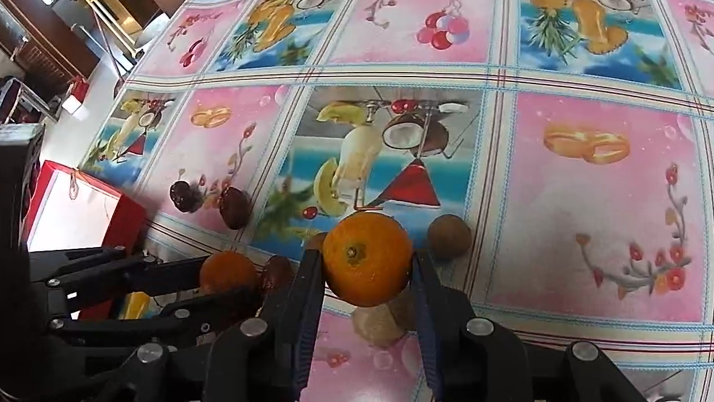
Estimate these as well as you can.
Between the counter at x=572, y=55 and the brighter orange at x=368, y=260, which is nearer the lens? the brighter orange
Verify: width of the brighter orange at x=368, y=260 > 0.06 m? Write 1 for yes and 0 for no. 0
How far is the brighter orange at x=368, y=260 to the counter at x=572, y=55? approximately 19.9 cm
